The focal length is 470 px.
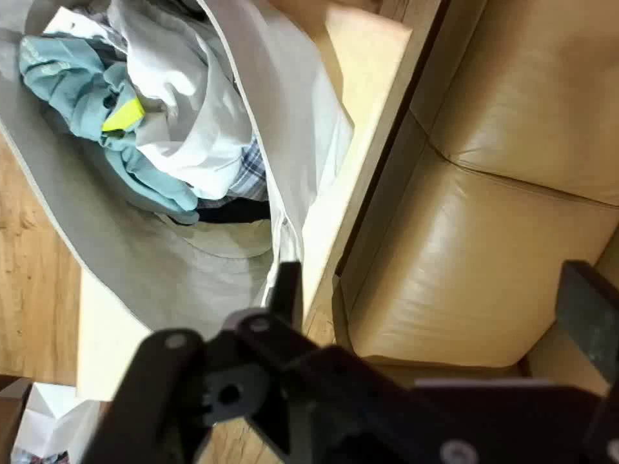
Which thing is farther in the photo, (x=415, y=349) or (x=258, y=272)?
(x=415, y=349)

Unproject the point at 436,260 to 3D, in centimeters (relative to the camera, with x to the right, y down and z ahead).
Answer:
(29.4, 6.6, 107.5)

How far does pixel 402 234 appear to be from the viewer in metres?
1.11

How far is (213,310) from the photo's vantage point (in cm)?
67.1

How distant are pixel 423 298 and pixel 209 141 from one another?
30.15 inches

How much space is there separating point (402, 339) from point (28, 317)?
1267 mm

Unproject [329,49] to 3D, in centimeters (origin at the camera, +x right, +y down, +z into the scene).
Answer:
(3.4, -31.2, 80.8)

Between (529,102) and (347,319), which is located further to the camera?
(347,319)

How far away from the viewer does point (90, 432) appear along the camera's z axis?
184.3 cm

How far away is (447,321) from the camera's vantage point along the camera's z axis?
1175 millimetres

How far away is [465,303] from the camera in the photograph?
3.771 ft

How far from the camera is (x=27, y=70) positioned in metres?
0.53

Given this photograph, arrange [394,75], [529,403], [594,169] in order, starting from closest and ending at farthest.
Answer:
[529,403], [394,75], [594,169]

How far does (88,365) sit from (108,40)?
0.88 metres

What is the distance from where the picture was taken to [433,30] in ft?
3.64

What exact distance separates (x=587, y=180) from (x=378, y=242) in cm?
51.3

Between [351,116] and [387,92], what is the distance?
7.9 cm

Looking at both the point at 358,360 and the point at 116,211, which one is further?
the point at 116,211

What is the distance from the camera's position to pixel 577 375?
1.15m

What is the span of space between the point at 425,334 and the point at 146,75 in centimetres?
93.5

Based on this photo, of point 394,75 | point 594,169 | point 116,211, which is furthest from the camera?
point 594,169

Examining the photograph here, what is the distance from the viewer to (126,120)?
532 millimetres

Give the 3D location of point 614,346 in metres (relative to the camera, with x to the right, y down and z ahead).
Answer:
(0.082, 0.031, 0.122)
